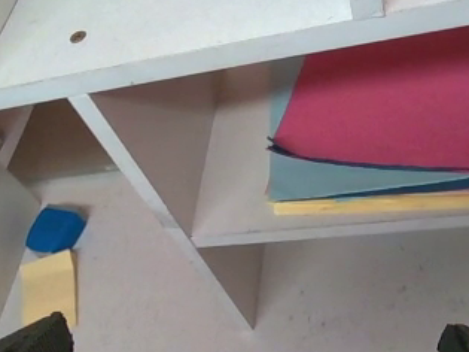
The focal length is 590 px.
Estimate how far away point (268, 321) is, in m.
0.444
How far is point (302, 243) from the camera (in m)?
0.472
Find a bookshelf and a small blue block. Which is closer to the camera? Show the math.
Bookshelf: pixel (145, 12), depth ≈ 25.4 cm
Small blue block: pixel (55, 231), depth ≈ 54.2 cm
Depths: 25.4 < 54.2
Closer to the camera: bookshelf
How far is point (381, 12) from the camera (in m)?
0.205
